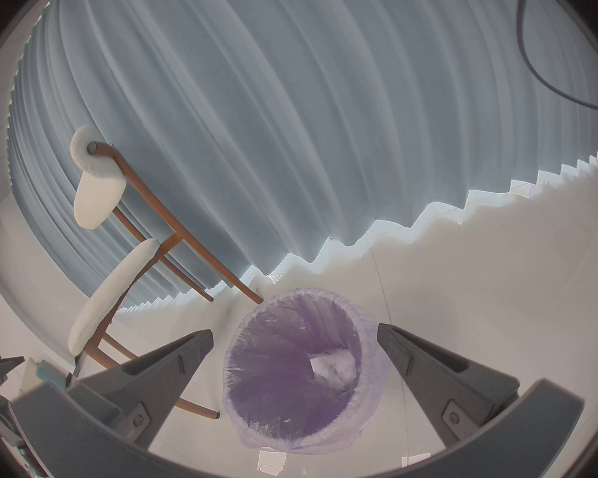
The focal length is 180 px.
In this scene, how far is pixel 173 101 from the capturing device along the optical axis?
0.379m

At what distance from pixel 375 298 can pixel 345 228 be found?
236 millimetres

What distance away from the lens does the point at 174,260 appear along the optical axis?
724mm

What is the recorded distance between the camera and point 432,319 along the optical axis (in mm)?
335

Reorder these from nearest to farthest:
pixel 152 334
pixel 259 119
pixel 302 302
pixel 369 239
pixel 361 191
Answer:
1. pixel 302 302
2. pixel 259 119
3. pixel 361 191
4. pixel 369 239
5. pixel 152 334

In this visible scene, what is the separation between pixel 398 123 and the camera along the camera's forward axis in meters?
0.352

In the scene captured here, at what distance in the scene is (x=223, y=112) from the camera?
367mm

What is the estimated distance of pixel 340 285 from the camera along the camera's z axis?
1.779 ft

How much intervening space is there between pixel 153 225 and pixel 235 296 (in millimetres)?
477

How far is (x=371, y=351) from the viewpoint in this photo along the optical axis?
16.4 cm

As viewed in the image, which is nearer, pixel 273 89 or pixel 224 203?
pixel 273 89

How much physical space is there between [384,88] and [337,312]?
47.1 cm

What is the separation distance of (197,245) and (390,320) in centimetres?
56.0

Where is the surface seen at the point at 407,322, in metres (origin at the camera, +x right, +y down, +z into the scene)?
(0.264, 0.200, 0.365)

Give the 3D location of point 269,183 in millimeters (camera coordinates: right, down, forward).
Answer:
(-81, -154, 481)

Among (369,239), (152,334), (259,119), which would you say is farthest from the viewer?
(152,334)

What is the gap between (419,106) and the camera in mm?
337

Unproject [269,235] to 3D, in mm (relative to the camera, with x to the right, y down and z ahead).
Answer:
(-112, -14, 681)

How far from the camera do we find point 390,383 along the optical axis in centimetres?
28.3

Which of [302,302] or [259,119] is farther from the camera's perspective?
[259,119]

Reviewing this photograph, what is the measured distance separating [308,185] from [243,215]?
0.246 meters

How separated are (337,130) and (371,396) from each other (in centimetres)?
51.9

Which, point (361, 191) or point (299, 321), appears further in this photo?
point (361, 191)
